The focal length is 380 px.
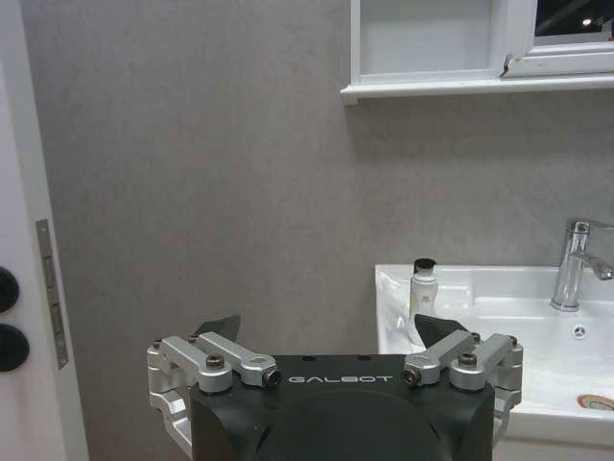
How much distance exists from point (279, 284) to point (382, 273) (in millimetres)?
250

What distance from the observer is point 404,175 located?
836 millimetres

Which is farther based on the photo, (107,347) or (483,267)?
(107,347)

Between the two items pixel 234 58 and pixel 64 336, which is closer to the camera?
pixel 64 336

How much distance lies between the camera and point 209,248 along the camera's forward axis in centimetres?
92.8

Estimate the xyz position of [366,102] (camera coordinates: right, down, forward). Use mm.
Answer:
(124, -290, 816)

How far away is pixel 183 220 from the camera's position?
92.0cm

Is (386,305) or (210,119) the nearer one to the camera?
(386,305)

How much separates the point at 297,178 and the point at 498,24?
494 mm

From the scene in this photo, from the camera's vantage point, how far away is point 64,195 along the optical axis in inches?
37.02

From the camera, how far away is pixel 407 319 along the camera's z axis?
71.9 centimetres

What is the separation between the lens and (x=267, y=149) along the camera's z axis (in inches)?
34.04

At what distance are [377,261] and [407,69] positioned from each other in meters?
0.421

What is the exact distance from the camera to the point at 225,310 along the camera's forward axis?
0.958 m

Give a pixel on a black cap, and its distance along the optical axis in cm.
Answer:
[424,264], 62.1 cm

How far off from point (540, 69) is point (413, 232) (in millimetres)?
387

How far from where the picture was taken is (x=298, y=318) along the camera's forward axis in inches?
36.96

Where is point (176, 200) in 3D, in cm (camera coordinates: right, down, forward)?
(-32.2, -8.8, 91.1)
